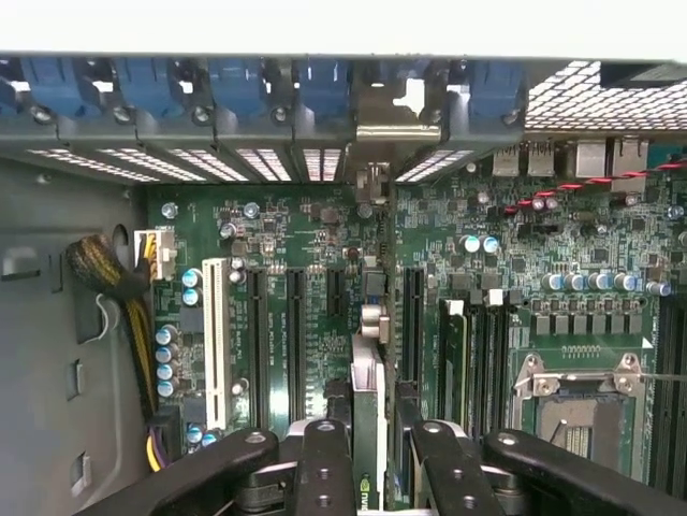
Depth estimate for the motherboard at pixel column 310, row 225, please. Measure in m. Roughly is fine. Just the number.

0.22

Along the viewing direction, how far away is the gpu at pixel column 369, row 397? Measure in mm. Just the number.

135

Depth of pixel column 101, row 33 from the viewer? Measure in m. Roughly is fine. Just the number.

0.07

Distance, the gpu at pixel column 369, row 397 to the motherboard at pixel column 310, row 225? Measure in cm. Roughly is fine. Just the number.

11

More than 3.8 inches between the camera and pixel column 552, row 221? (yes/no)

Yes

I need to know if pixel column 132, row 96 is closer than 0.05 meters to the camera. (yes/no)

No

